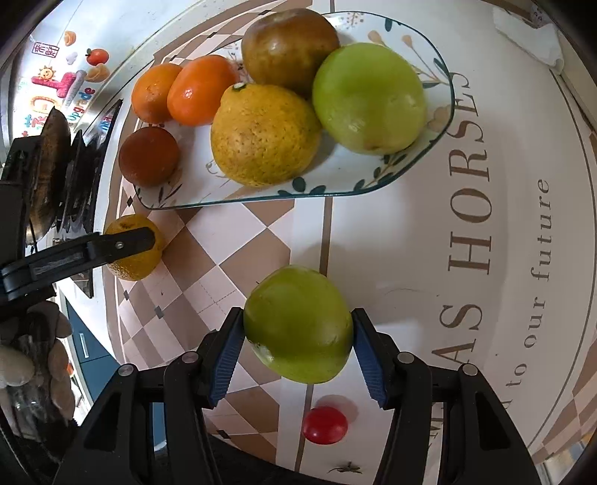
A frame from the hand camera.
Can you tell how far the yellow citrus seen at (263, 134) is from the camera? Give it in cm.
9

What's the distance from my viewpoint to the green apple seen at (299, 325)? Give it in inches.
4

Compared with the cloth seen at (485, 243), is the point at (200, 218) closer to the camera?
no

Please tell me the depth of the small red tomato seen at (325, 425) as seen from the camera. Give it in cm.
12

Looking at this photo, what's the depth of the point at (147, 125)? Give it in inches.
9

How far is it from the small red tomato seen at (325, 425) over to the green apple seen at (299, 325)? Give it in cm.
8

